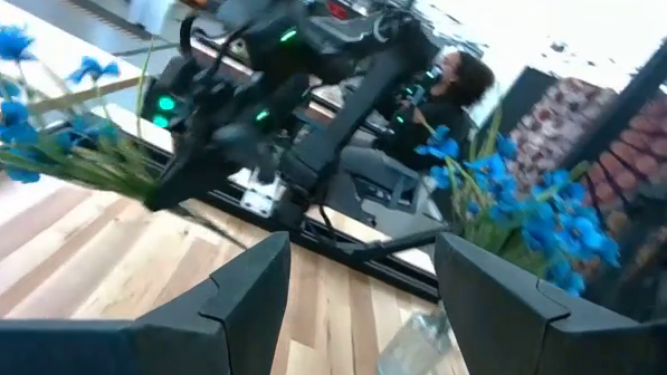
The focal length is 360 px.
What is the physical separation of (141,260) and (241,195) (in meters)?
0.227

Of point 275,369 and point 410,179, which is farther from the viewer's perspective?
point 410,179

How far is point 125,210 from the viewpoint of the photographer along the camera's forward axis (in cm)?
49.1

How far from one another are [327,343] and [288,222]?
21.7cm

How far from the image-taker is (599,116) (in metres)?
0.544

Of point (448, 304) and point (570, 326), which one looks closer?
point (570, 326)

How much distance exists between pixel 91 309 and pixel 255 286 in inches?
14.82

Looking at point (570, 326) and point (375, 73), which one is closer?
point (570, 326)

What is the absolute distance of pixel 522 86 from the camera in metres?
3.522

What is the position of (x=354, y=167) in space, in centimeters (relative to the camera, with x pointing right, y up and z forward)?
(12.2, 11.3, 209.7)

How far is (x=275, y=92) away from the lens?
36.2 cm

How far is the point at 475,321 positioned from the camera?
3.23 inches

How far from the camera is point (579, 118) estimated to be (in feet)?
9.107

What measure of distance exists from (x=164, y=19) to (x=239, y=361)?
5.037 m

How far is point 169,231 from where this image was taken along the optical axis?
49.9cm

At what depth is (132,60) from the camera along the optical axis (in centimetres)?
321.9

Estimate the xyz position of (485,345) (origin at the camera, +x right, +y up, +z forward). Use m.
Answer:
(0.033, -0.035, 0.078)
